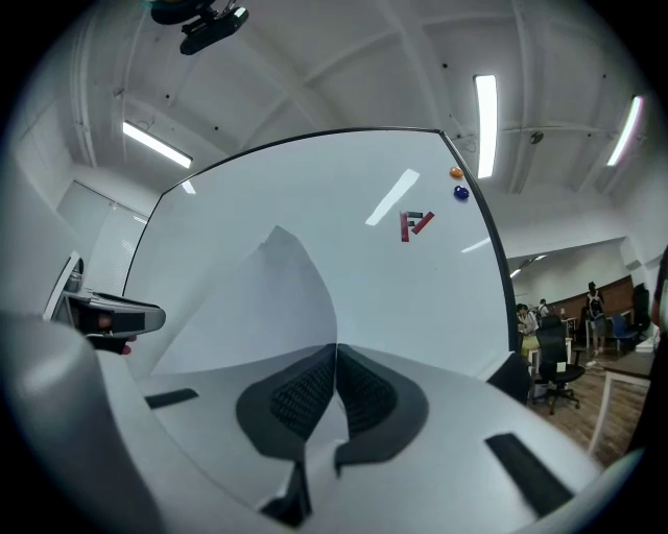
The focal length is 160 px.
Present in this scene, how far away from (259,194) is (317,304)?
0.920 ft

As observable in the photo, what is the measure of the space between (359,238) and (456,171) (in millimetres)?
259

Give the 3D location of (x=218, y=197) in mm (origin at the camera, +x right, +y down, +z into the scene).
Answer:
(-317, -185, 347)

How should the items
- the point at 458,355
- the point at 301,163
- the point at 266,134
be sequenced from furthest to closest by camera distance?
the point at 266,134
the point at 301,163
the point at 458,355

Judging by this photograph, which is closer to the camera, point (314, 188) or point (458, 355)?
point (458, 355)

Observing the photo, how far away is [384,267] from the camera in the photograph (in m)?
0.21

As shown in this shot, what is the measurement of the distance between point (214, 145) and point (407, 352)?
3.52m

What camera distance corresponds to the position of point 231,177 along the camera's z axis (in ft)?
1.22

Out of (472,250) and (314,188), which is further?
(314,188)

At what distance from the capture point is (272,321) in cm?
19.4

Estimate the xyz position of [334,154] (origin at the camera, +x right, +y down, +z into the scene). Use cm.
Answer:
(-0.4, -25.8, 32.0)

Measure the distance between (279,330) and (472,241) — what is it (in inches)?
12.39

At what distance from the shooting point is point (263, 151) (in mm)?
389

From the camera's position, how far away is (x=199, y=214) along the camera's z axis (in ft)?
1.12

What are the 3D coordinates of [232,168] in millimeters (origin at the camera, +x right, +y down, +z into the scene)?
(-325, -307, 393)

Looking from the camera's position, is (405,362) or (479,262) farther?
(479,262)

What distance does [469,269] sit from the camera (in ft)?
0.63

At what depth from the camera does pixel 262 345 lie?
0.18 metres

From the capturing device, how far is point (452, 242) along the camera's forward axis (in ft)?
0.69

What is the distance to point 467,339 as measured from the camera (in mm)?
161

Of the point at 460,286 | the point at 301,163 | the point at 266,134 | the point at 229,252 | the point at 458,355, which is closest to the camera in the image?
the point at 458,355

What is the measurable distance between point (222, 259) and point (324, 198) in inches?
8.94

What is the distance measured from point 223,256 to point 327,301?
229 mm
